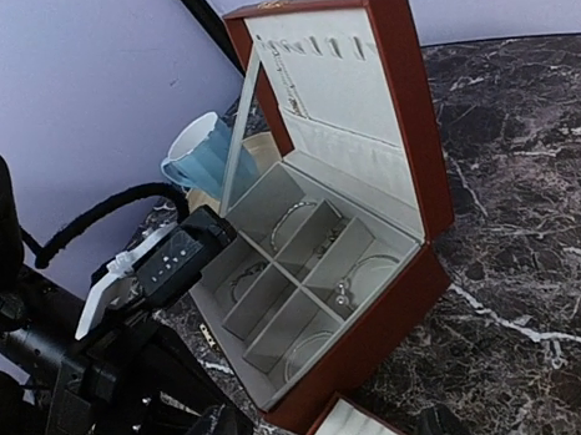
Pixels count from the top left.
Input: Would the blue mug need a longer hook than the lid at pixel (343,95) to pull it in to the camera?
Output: yes
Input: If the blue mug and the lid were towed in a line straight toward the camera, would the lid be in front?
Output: yes
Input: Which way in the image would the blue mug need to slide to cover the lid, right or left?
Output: right
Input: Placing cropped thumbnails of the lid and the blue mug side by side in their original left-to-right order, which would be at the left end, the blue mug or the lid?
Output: the blue mug
